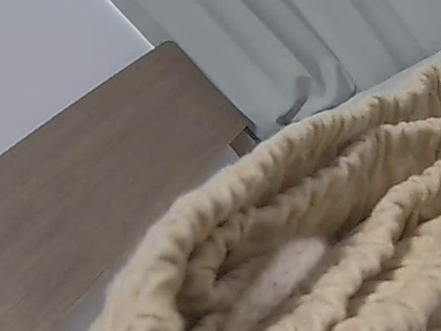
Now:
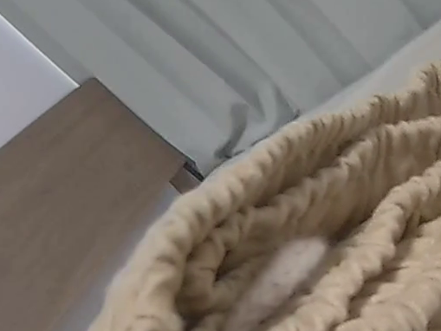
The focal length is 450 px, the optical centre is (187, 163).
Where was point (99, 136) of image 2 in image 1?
[173, 93]
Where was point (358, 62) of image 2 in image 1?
[415, 50]
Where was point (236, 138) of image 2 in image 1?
[297, 108]
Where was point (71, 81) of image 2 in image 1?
[149, 43]
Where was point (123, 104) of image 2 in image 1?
[197, 67]
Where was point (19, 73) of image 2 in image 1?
[102, 31]
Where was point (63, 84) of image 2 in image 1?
[142, 45]
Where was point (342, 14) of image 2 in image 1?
[406, 5]
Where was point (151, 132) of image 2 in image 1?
[218, 95]
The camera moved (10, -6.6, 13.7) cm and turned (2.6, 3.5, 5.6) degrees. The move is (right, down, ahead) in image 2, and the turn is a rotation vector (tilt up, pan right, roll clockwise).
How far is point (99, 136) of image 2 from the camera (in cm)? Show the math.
Same point in image 1: (173, 93)
Lens distortion: small
Without the rotation = (173, 93) rotated by (-2.6, -3.5, -5.6) degrees = (140, 117)
Disparity in x = 140 - 99 = 41 px
Pixels from centre = 140 - 187 = -47 px
Depth = (focal length · move right - pixels from centre · move ahead) / disparity = (450 · 10 - (-47) · 13.7) / 41 = (4500 - (-643.9)) / 41 = 5143.9 / 41 = 125.5 cm
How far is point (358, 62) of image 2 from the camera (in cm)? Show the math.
Same point in image 1: (415, 50)
Lens distortion: too large to triangulate
Estimated depth ≈ 94.9 cm
